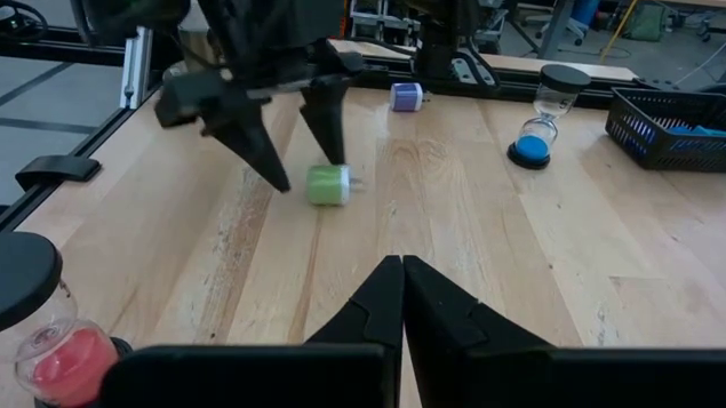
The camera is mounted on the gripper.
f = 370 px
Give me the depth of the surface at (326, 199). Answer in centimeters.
32.2cm.
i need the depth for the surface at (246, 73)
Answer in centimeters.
Maybe 27.7cm.
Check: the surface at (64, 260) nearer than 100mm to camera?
No.
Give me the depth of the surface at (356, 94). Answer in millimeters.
Somewhere near 498mm.
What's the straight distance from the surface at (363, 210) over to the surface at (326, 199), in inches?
It's about 1.3in.
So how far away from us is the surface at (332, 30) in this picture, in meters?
Around 0.262m.
